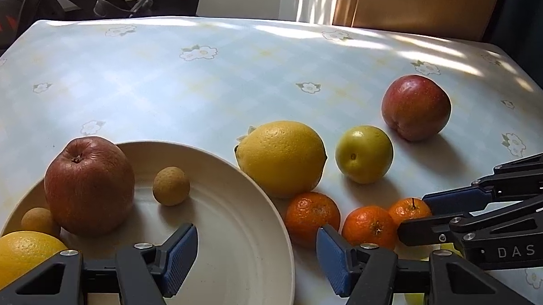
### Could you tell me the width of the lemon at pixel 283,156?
About 2.3in.

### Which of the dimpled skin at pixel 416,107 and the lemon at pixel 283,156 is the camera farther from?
The dimpled skin.

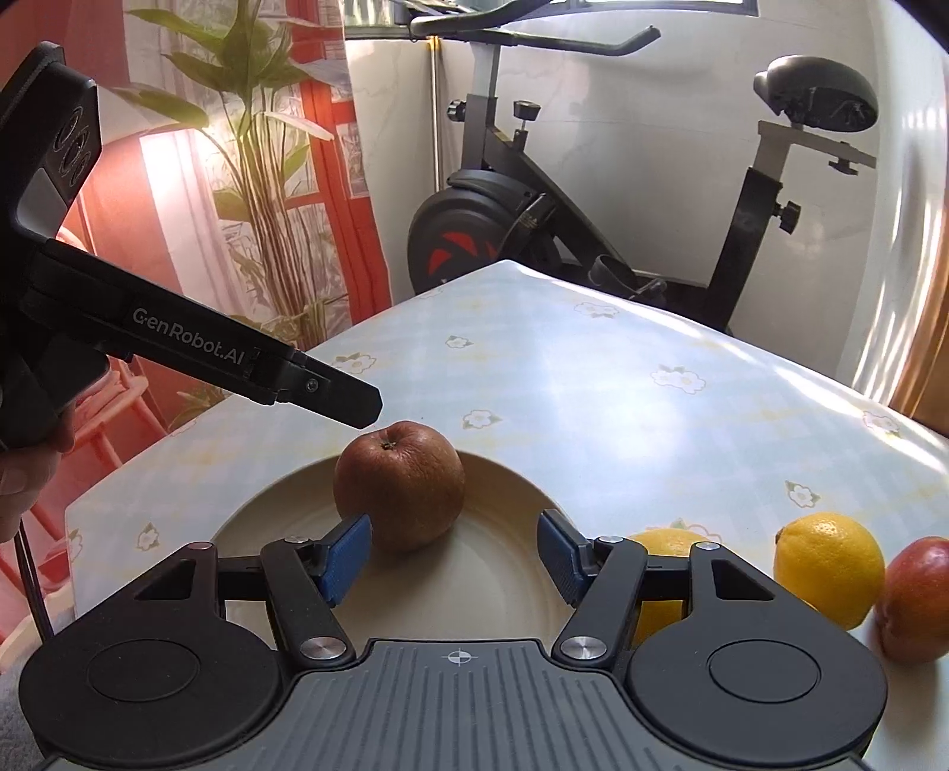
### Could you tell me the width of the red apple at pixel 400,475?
About 2.6in.

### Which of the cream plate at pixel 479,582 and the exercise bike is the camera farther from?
The exercise bike.

